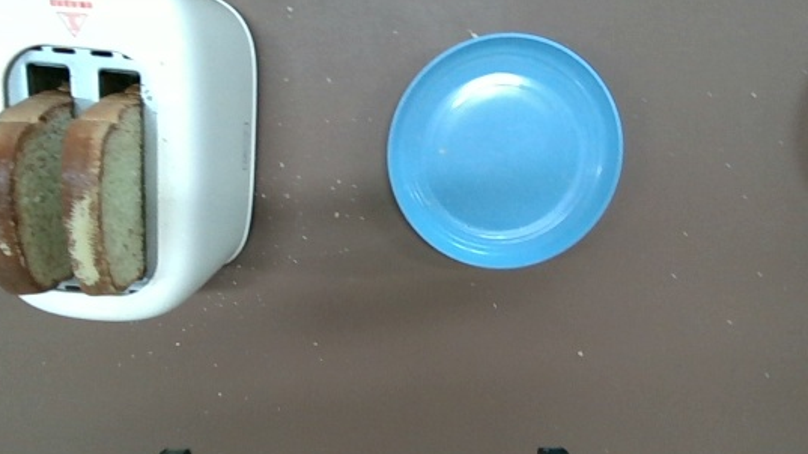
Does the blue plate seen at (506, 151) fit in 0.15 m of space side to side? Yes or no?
No.

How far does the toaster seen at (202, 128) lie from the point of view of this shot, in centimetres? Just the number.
36

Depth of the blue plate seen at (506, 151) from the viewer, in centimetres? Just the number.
51

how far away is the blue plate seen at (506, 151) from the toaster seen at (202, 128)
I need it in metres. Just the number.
0.26

